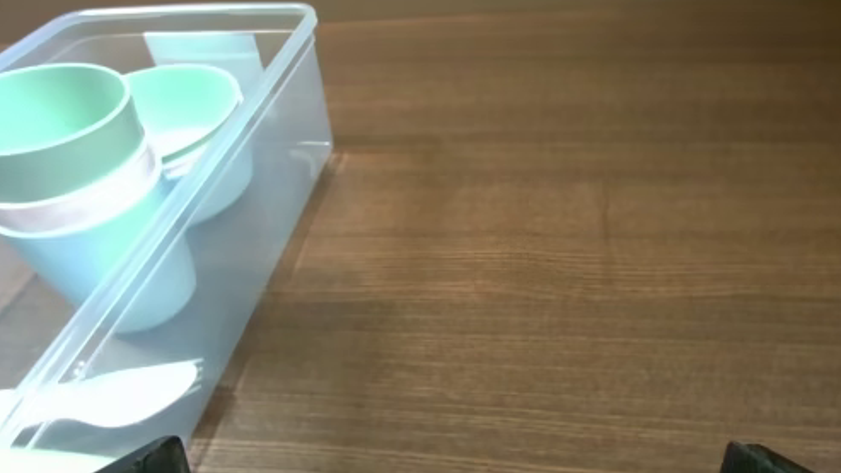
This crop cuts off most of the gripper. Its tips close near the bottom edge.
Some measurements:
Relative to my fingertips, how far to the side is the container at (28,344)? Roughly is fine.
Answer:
left 240 millimetres
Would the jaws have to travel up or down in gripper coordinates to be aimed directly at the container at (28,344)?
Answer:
down
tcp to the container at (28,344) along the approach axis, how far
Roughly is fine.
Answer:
178 millimetres
